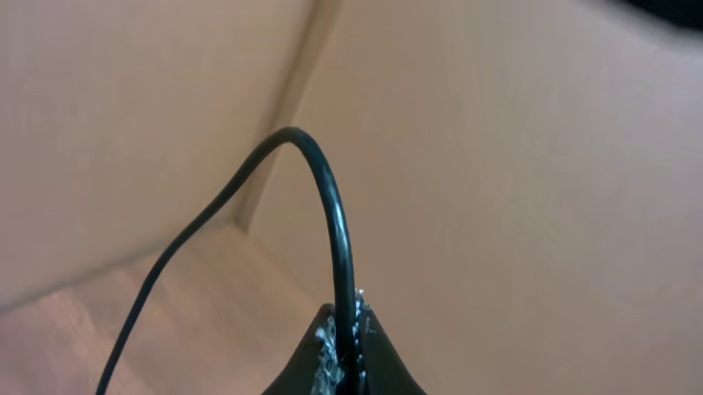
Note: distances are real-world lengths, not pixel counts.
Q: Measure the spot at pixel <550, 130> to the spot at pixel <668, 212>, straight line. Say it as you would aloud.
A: eighteen centimetres
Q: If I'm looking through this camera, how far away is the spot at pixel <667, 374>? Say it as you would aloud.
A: fifty-one centimetres
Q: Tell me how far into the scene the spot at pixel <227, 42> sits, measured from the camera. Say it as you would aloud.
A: sixty centimetres
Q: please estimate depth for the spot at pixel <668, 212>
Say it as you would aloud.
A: forty-six centimetres
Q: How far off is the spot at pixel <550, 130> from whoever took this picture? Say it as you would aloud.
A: fifty-two centimetres
